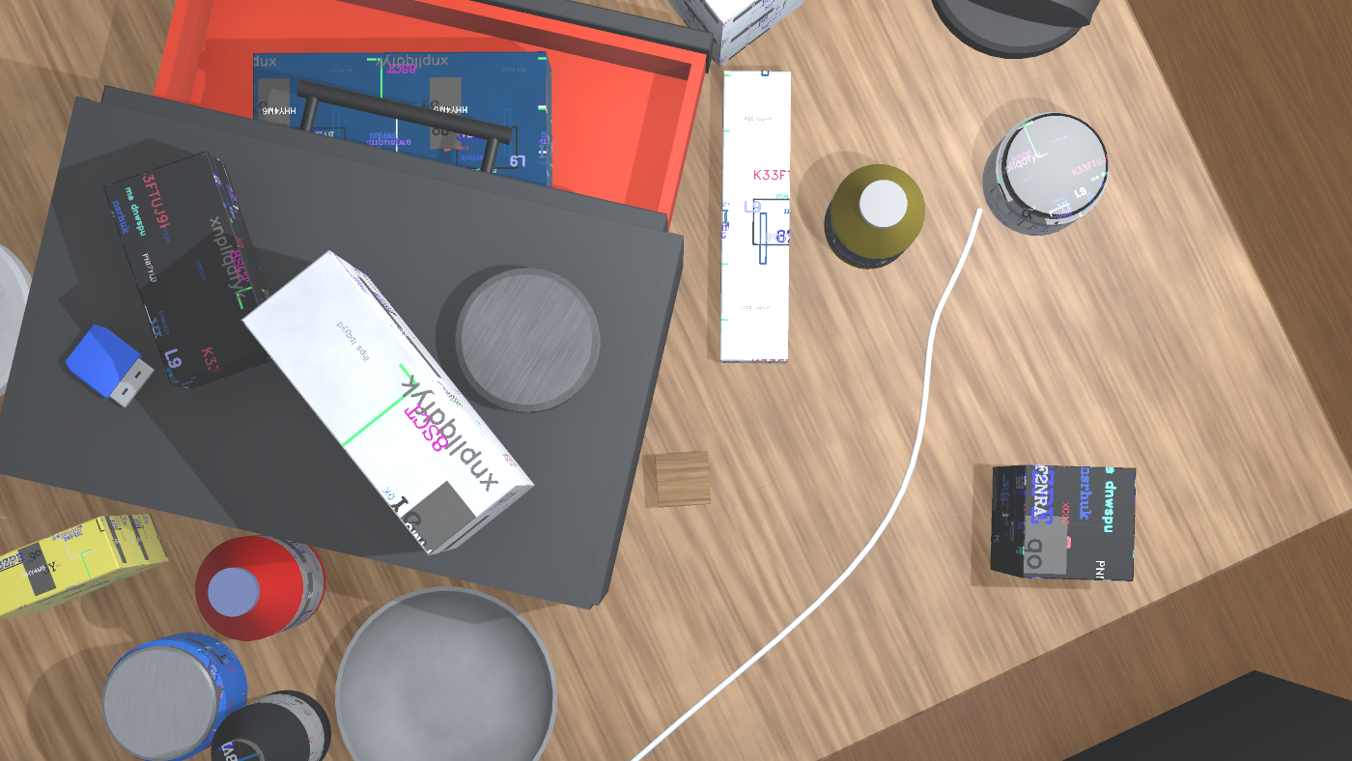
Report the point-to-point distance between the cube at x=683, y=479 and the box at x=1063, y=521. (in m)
About 0.28 m apart.
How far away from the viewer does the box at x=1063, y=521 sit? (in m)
The depth is 1.82 m.
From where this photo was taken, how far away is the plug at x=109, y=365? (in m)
That's 1.75 m.
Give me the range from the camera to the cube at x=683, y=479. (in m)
The depth is 1.97 m.
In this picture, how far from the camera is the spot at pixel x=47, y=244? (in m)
Roughly 1.77 m from the viewpoint.
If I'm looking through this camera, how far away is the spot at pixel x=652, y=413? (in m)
2.01 m from the camera.
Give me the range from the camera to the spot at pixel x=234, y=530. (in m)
Maybe 2.00 m.
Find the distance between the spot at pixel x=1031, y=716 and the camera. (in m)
That's 2.86 m.
